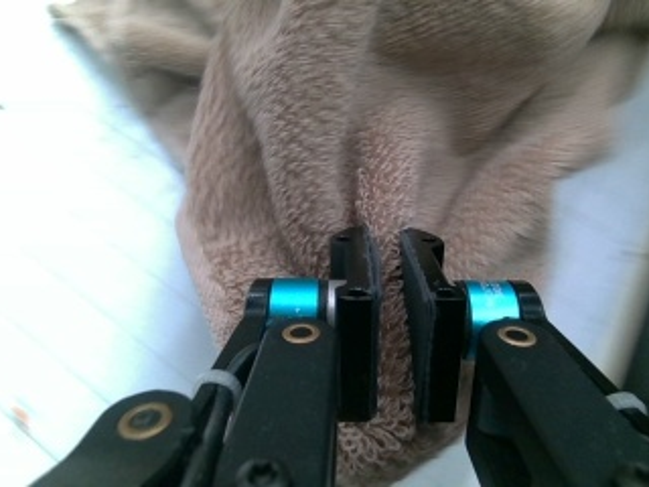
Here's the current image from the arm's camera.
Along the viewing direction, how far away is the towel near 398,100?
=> It's roughly 13.9 centimeters from the lens.
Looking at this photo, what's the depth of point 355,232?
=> Approximately 10.1 centimeters.
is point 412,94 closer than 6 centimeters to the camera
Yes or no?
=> No
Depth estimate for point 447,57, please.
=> Estimated at 15.0 centimeters.
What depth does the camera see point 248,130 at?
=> The camera is 12.3 centimeters from point 248,130.
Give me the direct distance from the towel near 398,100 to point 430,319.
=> It comes to 8.5 centimeters.
